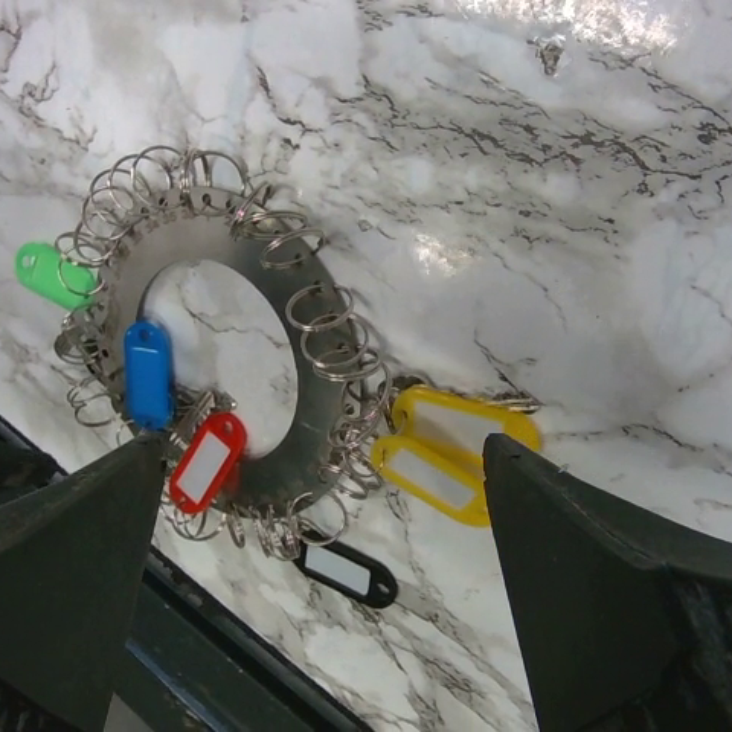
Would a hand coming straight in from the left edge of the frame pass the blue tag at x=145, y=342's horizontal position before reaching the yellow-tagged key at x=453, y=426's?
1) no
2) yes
2)

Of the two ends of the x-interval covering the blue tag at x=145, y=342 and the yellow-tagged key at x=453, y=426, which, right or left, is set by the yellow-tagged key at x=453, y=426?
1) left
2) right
2)

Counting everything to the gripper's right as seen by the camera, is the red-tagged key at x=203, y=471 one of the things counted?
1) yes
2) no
2)

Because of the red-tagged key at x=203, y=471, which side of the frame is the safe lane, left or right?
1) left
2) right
2)

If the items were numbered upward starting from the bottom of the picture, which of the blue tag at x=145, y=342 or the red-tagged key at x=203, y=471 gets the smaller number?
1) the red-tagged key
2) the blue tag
1)

